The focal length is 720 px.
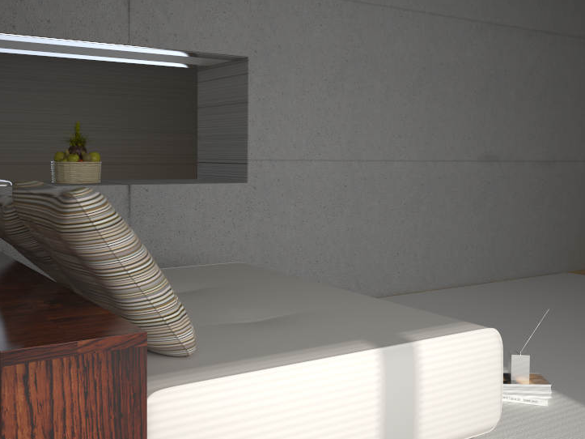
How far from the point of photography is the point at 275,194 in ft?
18.3

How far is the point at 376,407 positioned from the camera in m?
2.62

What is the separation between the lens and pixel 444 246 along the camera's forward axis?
6652mm

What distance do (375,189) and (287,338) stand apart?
3506 millimetres

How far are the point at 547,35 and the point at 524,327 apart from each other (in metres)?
3.50

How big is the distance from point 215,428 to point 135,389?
33cm

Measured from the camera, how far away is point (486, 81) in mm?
6802

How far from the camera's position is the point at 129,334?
6.71ft

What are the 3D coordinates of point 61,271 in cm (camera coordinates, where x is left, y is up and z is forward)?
(101, -23, 314)

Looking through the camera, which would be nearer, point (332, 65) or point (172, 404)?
point (172, 404)

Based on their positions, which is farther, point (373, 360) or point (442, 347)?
point (442, 347)

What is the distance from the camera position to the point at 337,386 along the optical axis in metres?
2.52

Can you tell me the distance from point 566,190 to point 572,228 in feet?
1.37

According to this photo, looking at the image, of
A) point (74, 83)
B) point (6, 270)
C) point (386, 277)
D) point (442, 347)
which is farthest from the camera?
point (74, 83)

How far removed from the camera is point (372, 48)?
600 centimetres

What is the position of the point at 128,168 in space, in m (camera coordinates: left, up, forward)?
(2.10, 0.66, 9.15)

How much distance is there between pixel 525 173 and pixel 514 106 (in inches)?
27.4

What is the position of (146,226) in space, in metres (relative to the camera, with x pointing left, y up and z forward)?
(1.02, -0.05, 5.01)

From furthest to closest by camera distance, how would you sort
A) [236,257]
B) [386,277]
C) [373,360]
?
[386,277], [236,257], [373,360]

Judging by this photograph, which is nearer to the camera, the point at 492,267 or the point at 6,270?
the point at 6,270

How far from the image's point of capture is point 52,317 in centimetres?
223

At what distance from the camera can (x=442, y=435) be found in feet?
9.30

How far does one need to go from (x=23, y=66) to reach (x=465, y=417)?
716cm
